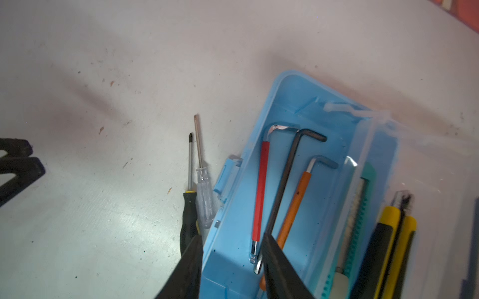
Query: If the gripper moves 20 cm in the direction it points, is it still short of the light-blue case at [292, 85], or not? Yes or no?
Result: No.
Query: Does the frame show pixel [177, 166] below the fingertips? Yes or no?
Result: No.
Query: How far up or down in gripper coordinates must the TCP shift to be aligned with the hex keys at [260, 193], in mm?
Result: 67 mm down.
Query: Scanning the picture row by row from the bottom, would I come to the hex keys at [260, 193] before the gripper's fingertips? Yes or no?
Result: No.
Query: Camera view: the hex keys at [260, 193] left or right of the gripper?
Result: Right.
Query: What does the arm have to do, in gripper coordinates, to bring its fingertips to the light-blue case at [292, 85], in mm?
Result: 76 mm to the right, 61 mm up, 147 mm forward.
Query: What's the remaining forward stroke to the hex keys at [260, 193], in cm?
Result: 11.6 cm.
